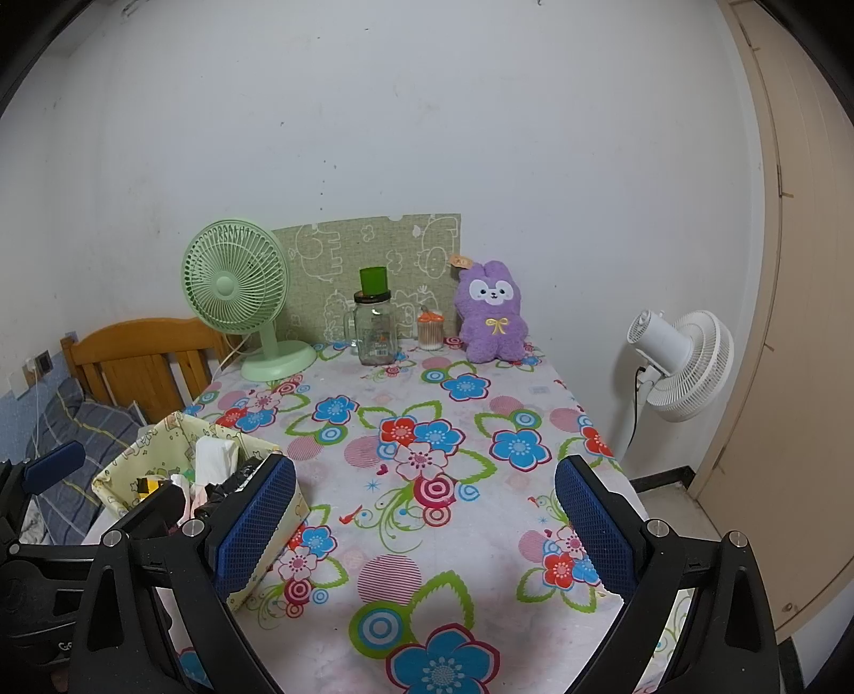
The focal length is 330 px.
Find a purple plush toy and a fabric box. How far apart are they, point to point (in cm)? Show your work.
Purple plush toy: at (487, 299), depth ≈ 62.8 cm
Fabric box: at (164, 451), depth ≈ 30.3 cm
Offset across the image ≈ 50.4 cm
Depth offset = 62.8 − 30.3 = 32.5 cm
Straight-line distance = √(offset across the image² + depth offset²) = √(50.4² + 32.5²) = 60.0 cm
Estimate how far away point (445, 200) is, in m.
0.638
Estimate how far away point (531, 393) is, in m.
0.525
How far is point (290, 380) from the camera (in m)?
0.604
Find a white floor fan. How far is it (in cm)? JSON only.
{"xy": [689, 355], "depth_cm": 57.5}
